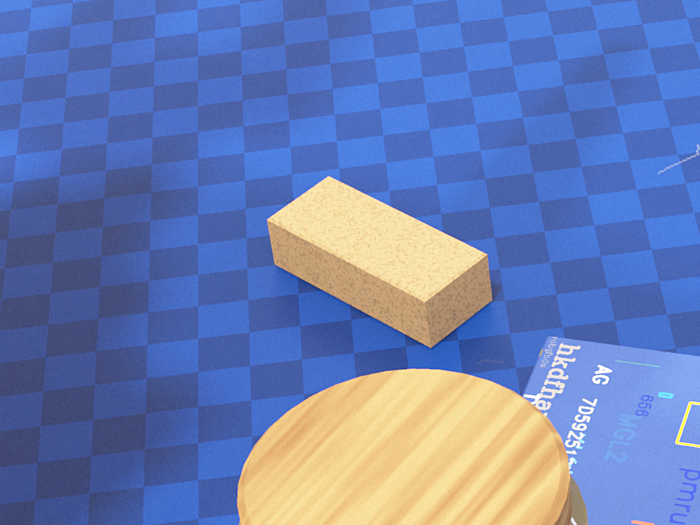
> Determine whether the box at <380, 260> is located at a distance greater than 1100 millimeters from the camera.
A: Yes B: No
B
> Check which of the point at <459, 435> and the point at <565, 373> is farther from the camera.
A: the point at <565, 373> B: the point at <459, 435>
A
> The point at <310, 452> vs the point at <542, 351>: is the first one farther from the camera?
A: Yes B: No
B
